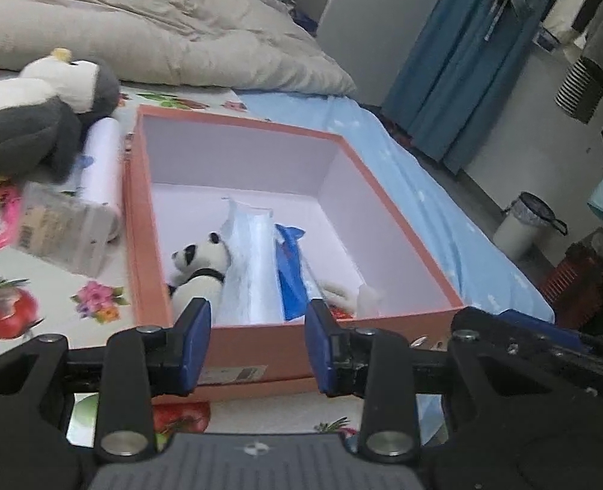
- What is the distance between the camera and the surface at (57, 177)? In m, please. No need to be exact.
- 0.53 meters
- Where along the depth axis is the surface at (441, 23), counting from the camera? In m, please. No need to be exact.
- 2.30 meters
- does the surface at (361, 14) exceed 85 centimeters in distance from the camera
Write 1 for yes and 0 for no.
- 1
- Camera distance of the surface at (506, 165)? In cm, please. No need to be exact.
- 233 centimeters
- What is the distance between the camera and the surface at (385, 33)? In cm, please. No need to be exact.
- 224 centimeters
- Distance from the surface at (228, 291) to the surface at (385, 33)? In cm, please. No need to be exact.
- 222 centimeters
